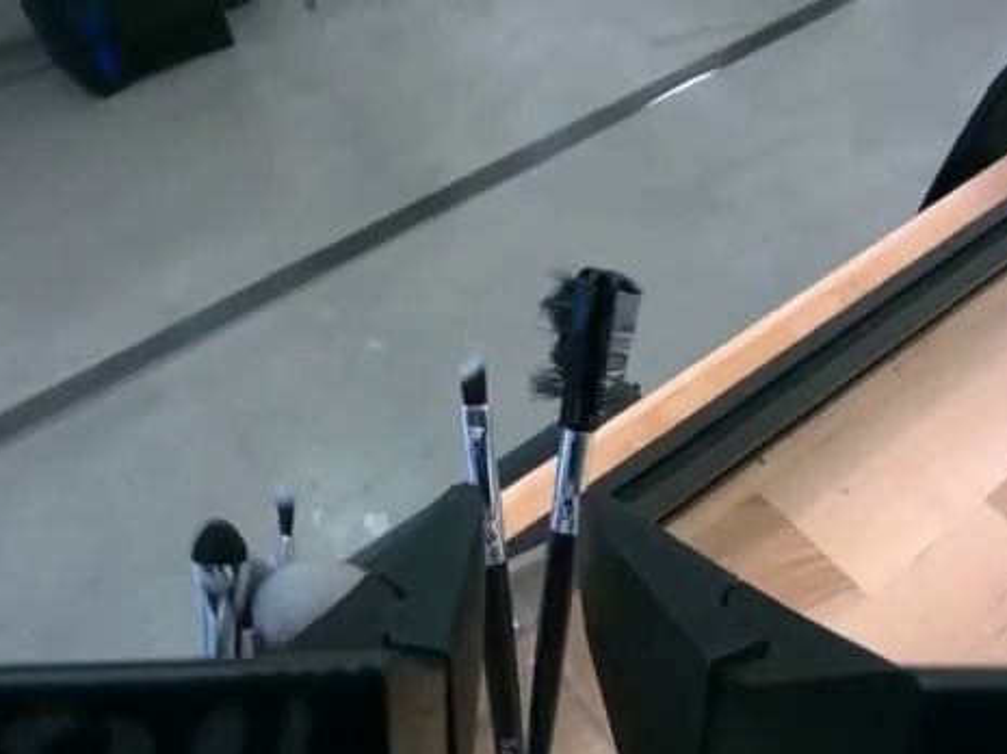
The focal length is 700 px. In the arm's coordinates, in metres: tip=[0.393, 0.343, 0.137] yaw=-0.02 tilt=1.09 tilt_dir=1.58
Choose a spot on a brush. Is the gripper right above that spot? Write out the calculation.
Brush: pixel (590, 306)
Going straight down, the gripper lands at: (537, 621)
Gap right in the picture: about 0.011 m
Gap up in the picture: about 0.035 m
Picture right, in the arm's axes = (cos(yaw), sin(yaw)) = (cos(-0.02), sin(-0.02)) = (1.000, -0.020)
Picture up, in the arm's axes = (-sin(yaw), cos(yaw)) = (0.020, 1.000)
Move = gap right * picture right + gap up * picture up = 0.011 * (1.000, -0.020) + 0.035 * (0.020, 1.000) = (0.012, 0.035) m
New position = tip + move = (0.393, 0.343) + (0.012, 0.035) = (0.405, 0.378) m
Distance to move = sqrt(0.012^2 + 0.035^2) = 0.037 m
Lined up (within 0.02 m)? 0.037 >= 0.02, so no
